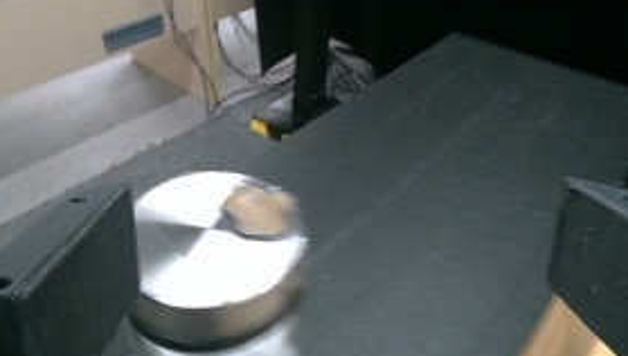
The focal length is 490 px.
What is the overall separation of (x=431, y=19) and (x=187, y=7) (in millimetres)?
820

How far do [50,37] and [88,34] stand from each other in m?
0.116

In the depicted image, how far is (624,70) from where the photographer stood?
44.48 inches

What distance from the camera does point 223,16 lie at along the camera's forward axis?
5.904 ft

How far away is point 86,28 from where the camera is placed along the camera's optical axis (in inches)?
56.88

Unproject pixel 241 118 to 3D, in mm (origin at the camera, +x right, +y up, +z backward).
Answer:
(-283, 232, -1896)

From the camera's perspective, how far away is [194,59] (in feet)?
5.964

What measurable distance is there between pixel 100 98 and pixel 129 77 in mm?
193

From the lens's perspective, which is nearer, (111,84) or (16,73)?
(16,73)

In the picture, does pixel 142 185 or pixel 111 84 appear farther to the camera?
pixel 111 84

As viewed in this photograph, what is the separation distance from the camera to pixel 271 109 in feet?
6.044

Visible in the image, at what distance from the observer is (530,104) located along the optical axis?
1.430 feet

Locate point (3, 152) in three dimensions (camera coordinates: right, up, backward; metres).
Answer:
(-1.114, 0.092, -1.691)

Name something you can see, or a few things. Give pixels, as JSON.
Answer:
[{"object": "polished cap", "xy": [214, 242]}]

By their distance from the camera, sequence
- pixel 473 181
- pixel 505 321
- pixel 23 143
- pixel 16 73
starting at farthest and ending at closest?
pixel 23 143 > pixel 16 73 > pixel 473 181 > pixel 505 321

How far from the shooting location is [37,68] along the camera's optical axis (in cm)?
138.8

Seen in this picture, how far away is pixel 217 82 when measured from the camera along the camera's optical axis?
1.907 meters

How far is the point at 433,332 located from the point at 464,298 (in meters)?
0.030
